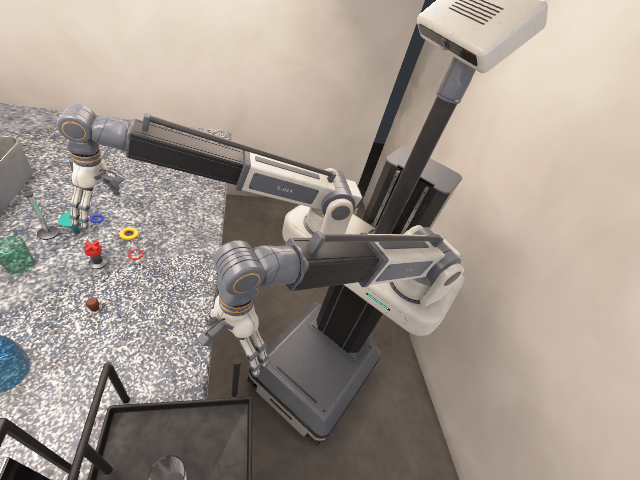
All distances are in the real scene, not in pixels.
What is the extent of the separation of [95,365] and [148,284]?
269 mm

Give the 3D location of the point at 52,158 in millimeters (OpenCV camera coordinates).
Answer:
(-1094, -333, 1348)

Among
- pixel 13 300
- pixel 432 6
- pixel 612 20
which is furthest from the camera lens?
pixel 612 20

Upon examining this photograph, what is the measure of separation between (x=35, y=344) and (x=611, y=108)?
1804mm

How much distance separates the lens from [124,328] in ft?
3.055

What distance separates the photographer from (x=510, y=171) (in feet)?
4.652

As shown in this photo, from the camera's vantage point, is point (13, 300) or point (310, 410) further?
point (310, 410)

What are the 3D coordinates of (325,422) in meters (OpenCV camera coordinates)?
(0.024, 0.799, 1.444)

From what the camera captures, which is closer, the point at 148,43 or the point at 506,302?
the point at 506,302

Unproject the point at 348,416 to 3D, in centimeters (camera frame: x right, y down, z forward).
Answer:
(14.9, 92.1, 172.1)

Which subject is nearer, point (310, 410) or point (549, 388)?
point (549, 388)

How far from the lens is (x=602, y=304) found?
1.038 metres

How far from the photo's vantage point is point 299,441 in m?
1.592

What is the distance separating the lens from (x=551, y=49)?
125.8 centimetres

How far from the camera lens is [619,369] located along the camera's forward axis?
0.983 m

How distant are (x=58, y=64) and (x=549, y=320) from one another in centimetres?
279.2

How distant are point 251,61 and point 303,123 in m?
0.527

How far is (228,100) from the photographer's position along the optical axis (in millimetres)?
2193

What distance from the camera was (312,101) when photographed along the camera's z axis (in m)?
2.273

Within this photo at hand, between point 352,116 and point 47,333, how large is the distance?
6.981 feet

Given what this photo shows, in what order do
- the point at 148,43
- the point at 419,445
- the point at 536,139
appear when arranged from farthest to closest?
1. the point at 148,43
2. the point at 419,445
3. the point at 536,139

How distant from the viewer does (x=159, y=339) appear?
931 millimetres

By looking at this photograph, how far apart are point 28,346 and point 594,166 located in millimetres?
1744
